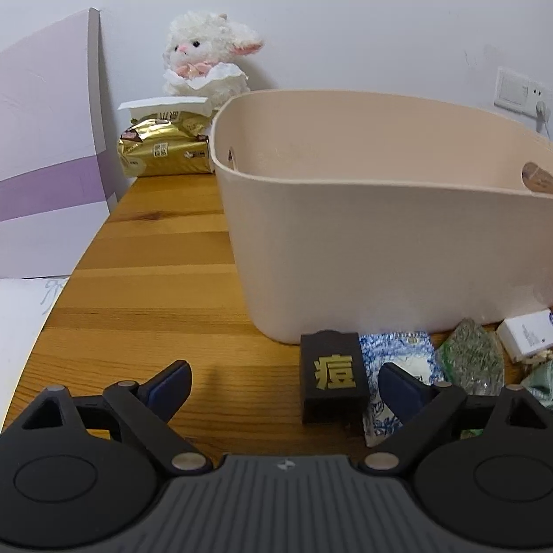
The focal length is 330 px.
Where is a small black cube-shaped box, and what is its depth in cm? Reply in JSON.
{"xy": [333, 374], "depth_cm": 15.9}
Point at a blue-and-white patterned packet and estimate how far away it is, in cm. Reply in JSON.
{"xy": [411, 350], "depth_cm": 17.9}
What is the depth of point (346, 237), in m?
0.139
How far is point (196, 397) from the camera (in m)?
0.183
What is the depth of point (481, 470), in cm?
5.1
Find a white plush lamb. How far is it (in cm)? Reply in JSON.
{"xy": [203, 46], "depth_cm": 37.9}
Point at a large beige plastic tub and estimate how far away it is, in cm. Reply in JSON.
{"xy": [372, 211], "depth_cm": 12.9}
